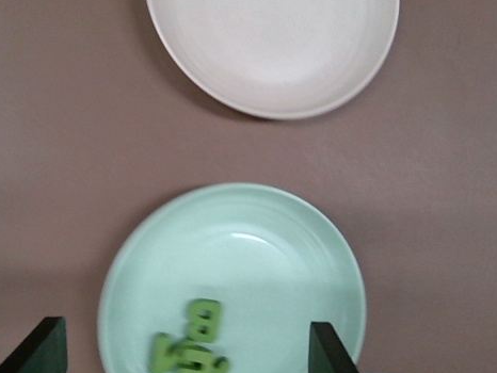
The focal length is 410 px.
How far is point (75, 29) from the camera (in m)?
0.29
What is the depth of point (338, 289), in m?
0.32
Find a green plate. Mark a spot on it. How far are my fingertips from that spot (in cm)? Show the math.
Where the fingertips would meet: at (188, 340), depth: about 16.4 cm
Green plate: at (247, 246), depth: about 31.5 cm
Ahead = object depth - fingertip depth = 31.5 - 16.4 = 15.1 cm
Right of the fingertips: about 3.6 cm
Down from the fingertips: about -1.5 cm
Distance = sqrt(ahead^2 + right^2 + down^2) = sqrt(15.1^2 + 3.6^2 + (-1.5)^2) = 15.6 cm
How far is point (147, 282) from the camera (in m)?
0.30
